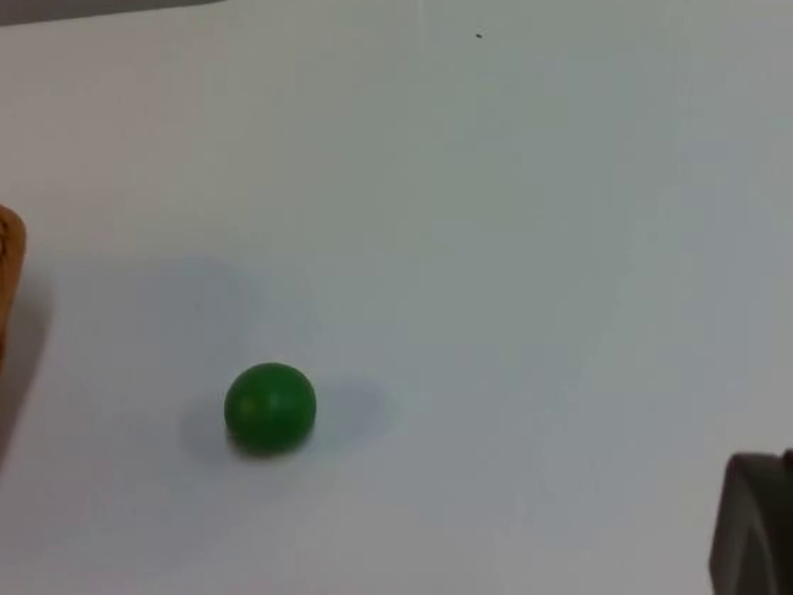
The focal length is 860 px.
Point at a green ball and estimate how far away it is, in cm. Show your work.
Pixel: (270, 404)
Edge pixels: (224, 408), (315, 408)
Size in pixels = 315 − 224 = 91 px
True size ≈ 4.4 cm
Distance from the camera = focal length × true size / size in pixels = 860 × 4.4 / 91 = 41.6 cm
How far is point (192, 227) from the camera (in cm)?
54.8
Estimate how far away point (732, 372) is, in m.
0.467
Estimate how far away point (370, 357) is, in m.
0.480
